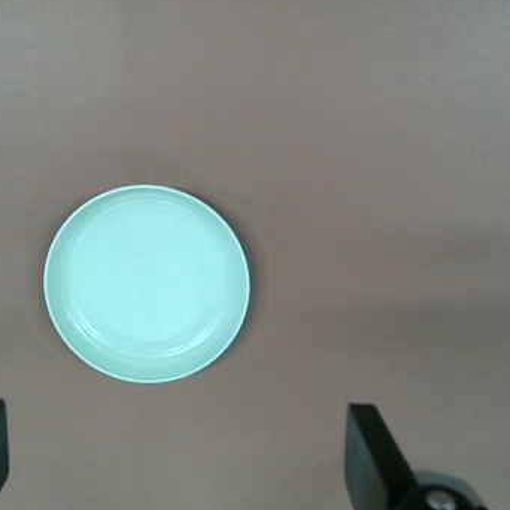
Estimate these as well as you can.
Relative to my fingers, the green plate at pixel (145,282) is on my left.
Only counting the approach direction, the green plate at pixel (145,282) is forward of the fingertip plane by 0.408 m.
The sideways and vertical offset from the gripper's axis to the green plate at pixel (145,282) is 0.060 m to the left and 0.063 m down.
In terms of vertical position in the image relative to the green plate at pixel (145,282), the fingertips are further down.
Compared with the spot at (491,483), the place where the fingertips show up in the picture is higher.
